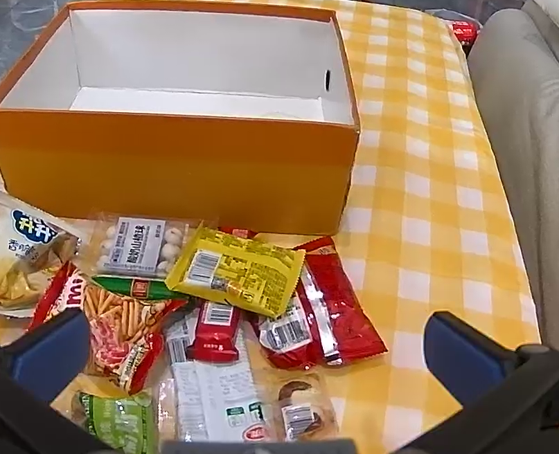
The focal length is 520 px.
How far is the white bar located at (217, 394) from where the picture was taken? 33.1 cm.
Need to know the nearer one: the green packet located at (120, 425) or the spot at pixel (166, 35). The green packet located at (120, 425).
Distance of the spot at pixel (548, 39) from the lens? 83.9 cm.
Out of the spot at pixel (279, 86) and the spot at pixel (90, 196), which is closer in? The spot at pixel (90, 196).
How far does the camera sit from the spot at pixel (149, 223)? 41.7 cm.
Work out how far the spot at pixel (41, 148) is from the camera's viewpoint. 37.8 cm.
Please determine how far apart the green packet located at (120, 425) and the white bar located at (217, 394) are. 7.1 cm.
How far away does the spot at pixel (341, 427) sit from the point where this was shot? 32.9 cm.
